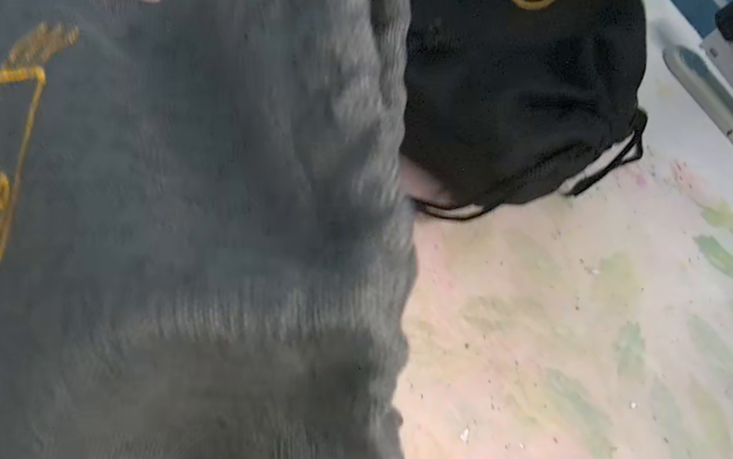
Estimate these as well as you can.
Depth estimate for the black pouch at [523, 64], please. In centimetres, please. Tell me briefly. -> It's roughly 27.7 centimetres from the lens.
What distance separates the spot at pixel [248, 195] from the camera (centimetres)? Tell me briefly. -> The camera is 10.6 centimetres from the spot at pixel [248, 195].
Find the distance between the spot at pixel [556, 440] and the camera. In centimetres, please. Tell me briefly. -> Approximately 27.5 centimetres.
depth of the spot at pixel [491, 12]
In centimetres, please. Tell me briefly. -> It's 29.0 centimetres away.
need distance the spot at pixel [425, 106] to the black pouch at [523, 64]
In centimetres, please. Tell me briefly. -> Around 4.6 centimetres.
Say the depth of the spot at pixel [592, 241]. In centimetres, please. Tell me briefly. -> I'd say 37.0 centimetres.
